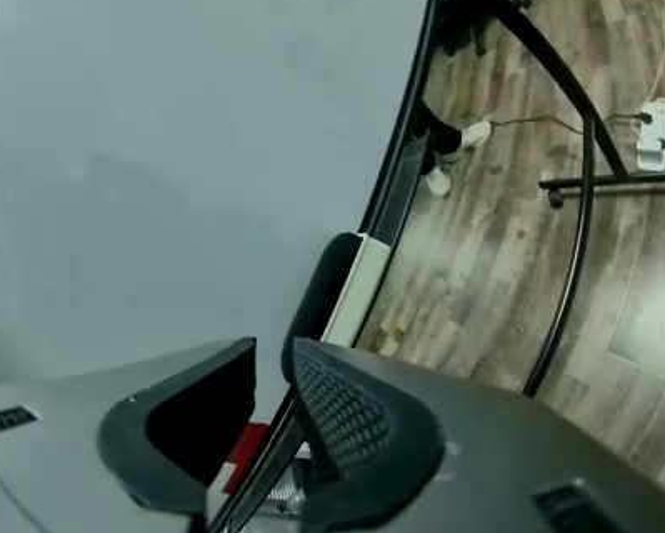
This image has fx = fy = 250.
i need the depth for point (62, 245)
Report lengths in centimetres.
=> About 13.2 centimetres.
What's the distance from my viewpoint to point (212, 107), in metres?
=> About 0.153 metres.
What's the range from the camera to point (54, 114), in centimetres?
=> About 10.4 centimetres.
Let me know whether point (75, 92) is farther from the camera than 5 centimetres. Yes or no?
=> Yes.
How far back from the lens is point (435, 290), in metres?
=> About 1.049 metres.
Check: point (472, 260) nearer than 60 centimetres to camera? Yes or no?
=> No.
